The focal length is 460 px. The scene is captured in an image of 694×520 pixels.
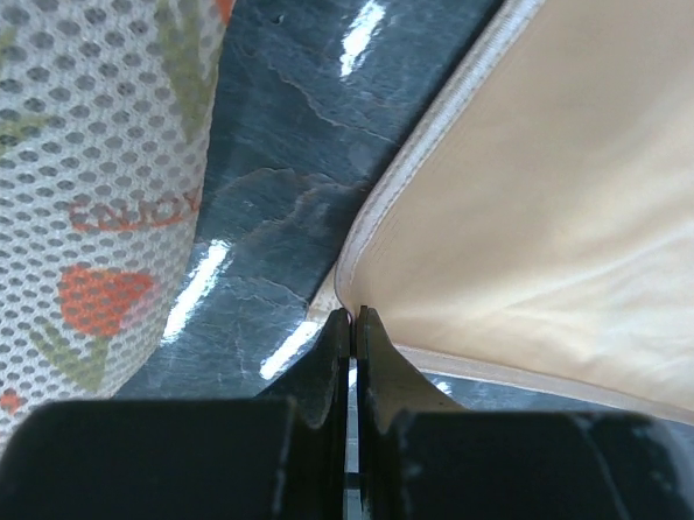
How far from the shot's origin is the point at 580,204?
151 mm

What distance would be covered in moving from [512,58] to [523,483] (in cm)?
11.0

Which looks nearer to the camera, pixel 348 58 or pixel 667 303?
pixel 348 58

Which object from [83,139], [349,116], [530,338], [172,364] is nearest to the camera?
[83,139]

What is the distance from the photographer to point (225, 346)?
0.569 ft

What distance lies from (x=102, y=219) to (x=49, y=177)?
0.011 m

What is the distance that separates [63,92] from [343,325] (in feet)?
0.286

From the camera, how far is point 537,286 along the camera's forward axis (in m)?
0.175

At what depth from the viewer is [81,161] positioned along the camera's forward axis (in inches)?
2.75

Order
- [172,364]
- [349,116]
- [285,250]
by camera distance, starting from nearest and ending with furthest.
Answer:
1. [349,116]
2. [285,250]
3. [172,364]

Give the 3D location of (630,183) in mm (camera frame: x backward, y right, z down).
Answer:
(-150, 95, -26)

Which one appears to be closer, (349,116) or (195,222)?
(195,222)

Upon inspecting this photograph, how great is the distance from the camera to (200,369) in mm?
180

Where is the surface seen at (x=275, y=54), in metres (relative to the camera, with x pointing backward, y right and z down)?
(-0.103, -0.016, -0.046)

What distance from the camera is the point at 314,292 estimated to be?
161mm

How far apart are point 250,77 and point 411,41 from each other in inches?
1.51

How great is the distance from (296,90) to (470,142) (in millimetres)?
51

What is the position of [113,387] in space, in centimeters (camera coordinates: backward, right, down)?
(-11.1, -5.6, 3.1)

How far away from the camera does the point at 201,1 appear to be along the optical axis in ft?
0.208

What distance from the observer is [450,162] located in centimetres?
13.1

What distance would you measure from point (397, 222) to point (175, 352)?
0.096 meters

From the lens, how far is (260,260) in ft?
0.478

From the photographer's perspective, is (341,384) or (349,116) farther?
(349,116)
